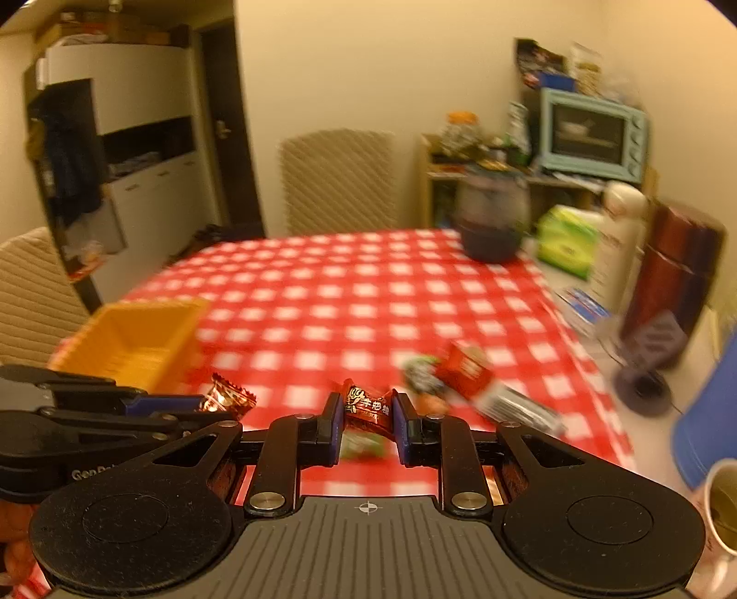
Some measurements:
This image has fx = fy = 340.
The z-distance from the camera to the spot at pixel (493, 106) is 115.6 centimetres.
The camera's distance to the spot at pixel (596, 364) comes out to 35.0 centimetres.
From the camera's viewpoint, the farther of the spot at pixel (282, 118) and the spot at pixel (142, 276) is the spot at pixel (142, 276).
